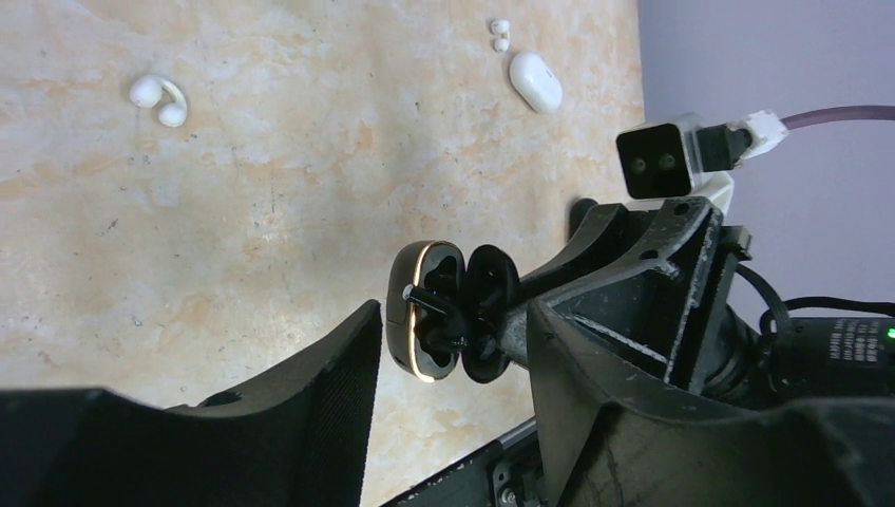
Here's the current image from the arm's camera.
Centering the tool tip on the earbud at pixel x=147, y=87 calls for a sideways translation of 16 centimetres to the left.
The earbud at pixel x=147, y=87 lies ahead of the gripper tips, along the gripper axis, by 14 centimetres.
